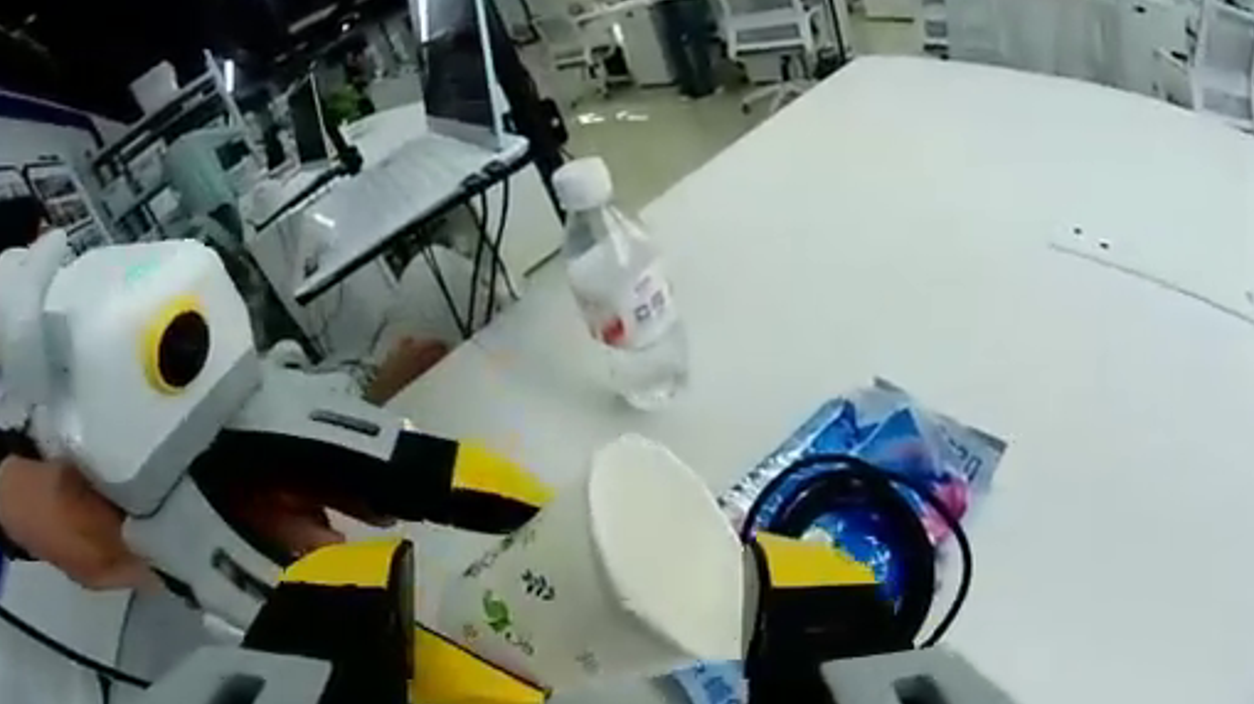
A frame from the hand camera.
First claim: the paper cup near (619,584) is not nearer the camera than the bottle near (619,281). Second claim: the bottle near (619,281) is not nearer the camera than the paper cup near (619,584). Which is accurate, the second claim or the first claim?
the second claim
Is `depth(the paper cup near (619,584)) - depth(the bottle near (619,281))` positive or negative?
negative
